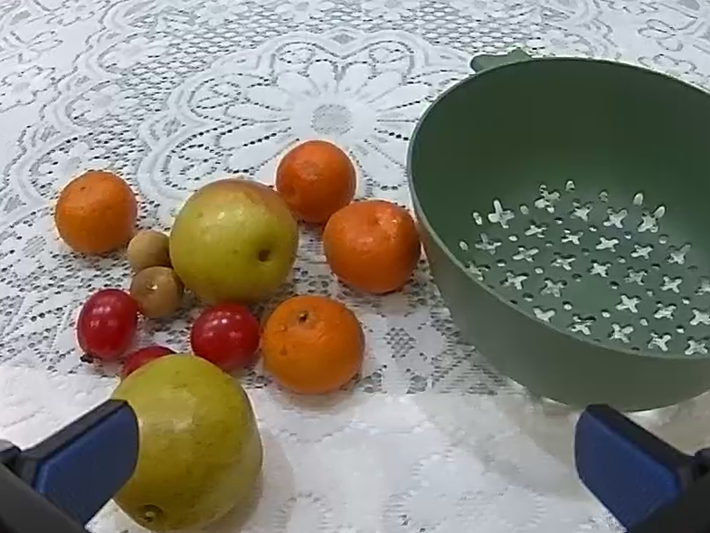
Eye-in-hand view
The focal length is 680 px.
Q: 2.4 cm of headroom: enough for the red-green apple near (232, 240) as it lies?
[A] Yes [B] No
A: [B] No
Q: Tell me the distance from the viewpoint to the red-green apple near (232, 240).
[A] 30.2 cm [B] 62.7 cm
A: [A] 30.2 cm
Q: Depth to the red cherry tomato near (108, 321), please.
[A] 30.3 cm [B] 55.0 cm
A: [A] 30.3 cm
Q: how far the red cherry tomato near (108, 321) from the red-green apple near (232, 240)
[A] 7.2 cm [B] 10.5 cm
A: [A] 7.2 cm
